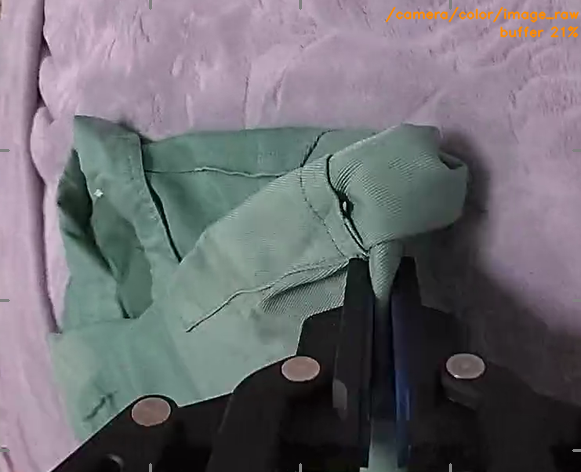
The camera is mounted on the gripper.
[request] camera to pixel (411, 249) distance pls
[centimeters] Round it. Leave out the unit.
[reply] 12
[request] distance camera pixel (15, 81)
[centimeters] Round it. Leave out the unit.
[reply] 58
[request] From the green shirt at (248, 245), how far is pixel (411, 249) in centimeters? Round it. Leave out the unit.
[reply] 6
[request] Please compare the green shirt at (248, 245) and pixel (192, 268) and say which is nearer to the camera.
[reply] green shirt at (248, 245)
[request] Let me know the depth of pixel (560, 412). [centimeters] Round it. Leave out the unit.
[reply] 7
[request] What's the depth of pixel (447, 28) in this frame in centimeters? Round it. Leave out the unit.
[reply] 11
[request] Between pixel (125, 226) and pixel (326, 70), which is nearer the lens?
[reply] pixel (326, 70)
